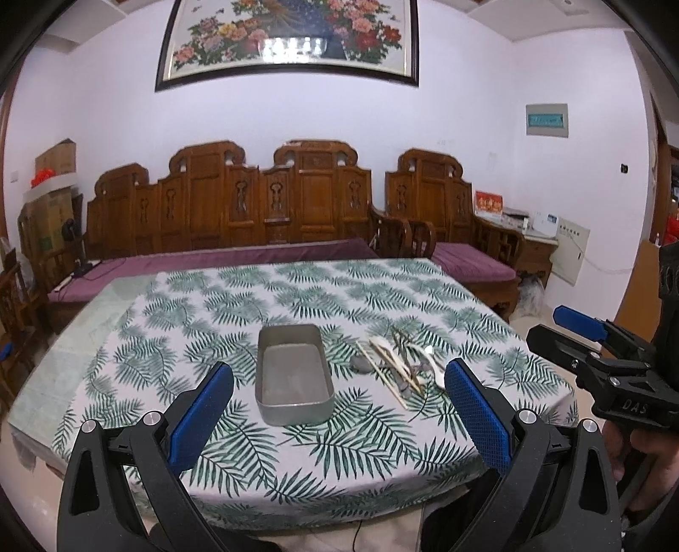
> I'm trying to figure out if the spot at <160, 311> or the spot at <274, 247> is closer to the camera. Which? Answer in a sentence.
Pretty sure it's the spot at <160, 311>.
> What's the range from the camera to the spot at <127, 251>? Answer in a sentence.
It's about 134 cm away.
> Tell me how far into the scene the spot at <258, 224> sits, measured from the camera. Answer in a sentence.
Its depth is about 149 cm.
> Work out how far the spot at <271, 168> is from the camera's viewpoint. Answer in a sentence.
It's 144 cm away.
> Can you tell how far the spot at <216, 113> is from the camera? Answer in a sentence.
The depth is 124 cm.
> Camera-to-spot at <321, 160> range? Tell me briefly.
About 148 cm.
